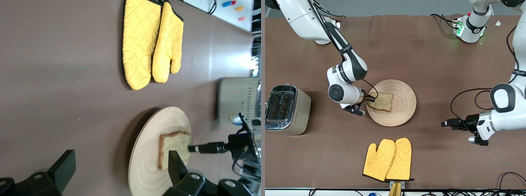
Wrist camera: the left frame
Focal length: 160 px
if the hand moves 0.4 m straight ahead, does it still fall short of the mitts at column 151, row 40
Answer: no
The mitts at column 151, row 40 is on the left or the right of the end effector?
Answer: right
